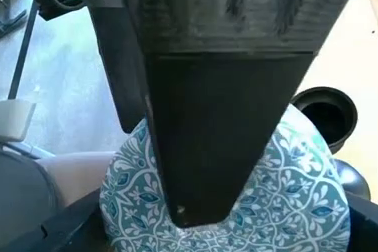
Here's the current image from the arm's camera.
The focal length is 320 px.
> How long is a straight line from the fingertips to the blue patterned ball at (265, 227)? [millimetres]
36 mm
